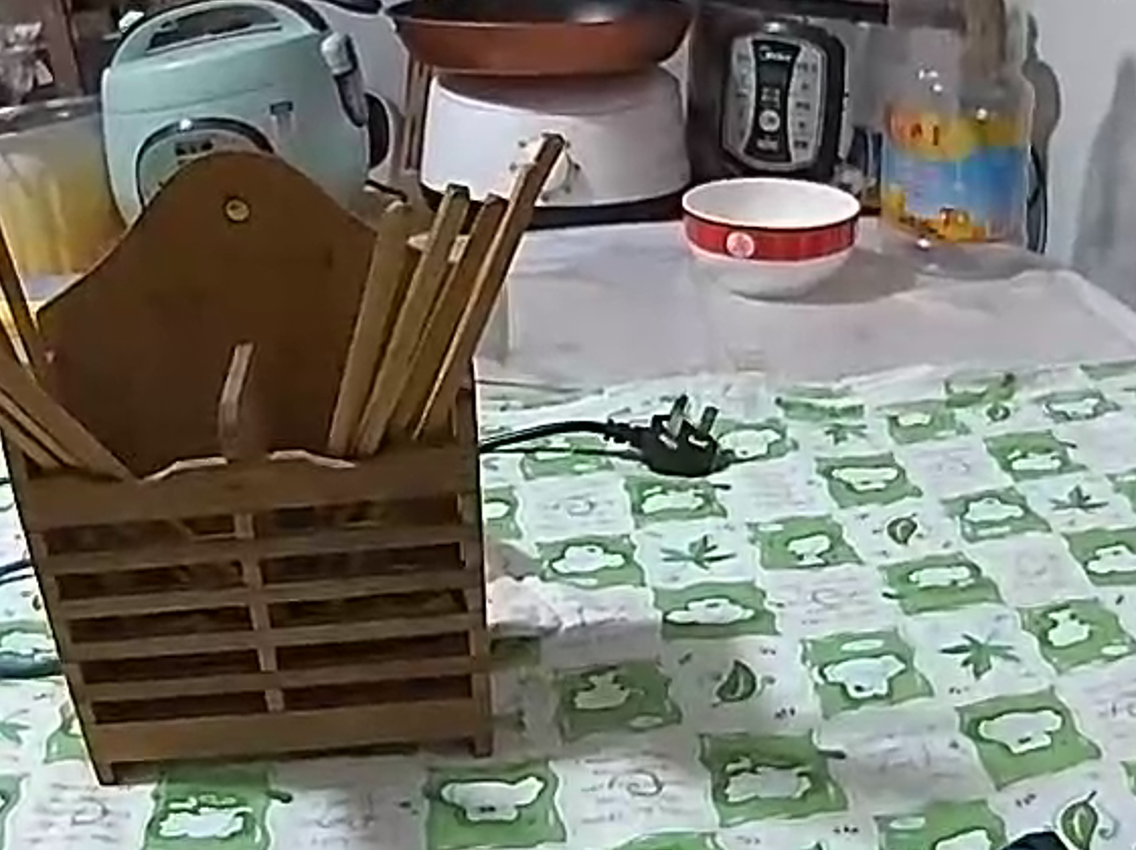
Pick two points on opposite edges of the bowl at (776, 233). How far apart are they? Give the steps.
Physical size ≈ 11.0 cm
Opposite edges: (687, 237), (855, 237)
Apparent size = 855 - 687 = 168 px
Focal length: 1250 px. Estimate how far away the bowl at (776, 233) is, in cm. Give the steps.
Depth = focal length · physical size / apparent size = 1250 · 11.0 / 168 = 81.8 cm
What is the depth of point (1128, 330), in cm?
72.6
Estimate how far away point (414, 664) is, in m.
0.405
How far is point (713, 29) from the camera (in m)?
0.962
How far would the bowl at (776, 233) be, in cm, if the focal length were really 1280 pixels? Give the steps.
Depth = focal length · physical size / apparent size = 1280 · 11.0 / 168 = 83.8 cm
